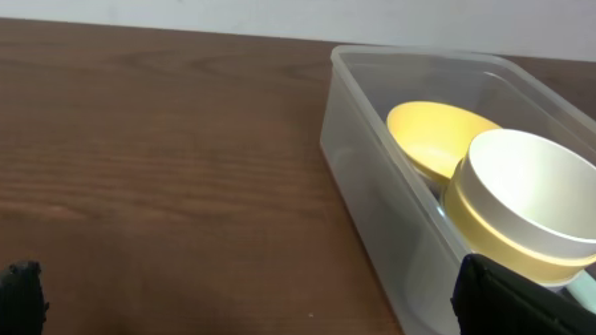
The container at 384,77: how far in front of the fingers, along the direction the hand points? 30.3 centimeters along the approach axis.
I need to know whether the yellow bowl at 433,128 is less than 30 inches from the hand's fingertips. Yes.
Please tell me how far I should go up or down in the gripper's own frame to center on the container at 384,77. The TCP, moving up or down in the gripper's frame to center on the container at 384,77, needs to go 6.0 centimeters down.
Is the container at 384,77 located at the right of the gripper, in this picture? Yes.
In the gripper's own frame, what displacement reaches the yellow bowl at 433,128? It's 17.2 centimeters to the right, 9.7 centimeters down and 27.3 centimeters forward.
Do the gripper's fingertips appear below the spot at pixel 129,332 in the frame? No.
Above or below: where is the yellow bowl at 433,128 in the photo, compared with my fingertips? In the photo, the yellow bowl at 433,128 is above the fingertips.
